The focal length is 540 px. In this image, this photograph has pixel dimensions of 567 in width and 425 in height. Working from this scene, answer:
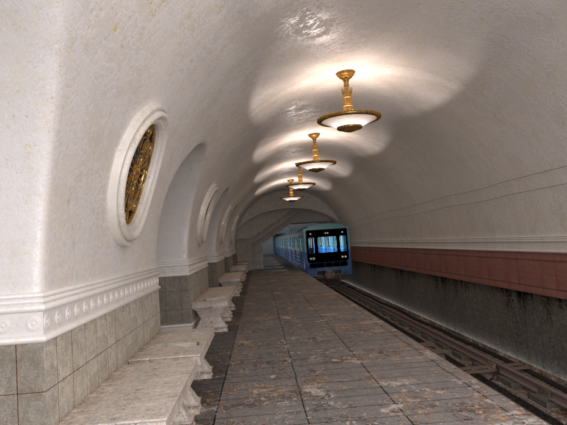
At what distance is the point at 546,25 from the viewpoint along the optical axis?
18.7 ft

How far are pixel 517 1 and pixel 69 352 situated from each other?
17.4 ft

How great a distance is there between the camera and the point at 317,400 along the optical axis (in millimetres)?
4772

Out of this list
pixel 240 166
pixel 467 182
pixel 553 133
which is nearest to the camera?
pixel 553 133

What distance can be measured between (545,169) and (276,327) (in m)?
4.82

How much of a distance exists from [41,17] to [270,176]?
17277mm

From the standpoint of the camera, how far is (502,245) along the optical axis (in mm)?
9780

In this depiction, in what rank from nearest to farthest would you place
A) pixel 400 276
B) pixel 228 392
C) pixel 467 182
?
1. pixel 228 392
2. pixel 467 182
3. pixel 400 276

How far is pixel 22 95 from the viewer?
273 centimetres

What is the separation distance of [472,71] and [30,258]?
6.42m

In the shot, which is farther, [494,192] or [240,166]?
[240,166]

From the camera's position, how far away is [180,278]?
8.86 metres

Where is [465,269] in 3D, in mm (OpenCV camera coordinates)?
(3926, 1237, 11679)

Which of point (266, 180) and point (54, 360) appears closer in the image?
point (54, 360)

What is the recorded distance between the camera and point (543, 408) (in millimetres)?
7194

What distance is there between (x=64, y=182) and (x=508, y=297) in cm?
886

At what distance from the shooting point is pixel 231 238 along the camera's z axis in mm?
22060

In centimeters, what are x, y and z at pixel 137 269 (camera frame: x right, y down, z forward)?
(-140, 55, 521)

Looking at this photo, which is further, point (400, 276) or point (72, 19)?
point (400, 276)

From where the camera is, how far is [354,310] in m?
10.5

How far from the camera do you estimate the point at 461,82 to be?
792cm

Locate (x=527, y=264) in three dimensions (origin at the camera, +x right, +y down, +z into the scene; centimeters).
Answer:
(404, 86, 897)

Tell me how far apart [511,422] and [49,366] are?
3.14 m
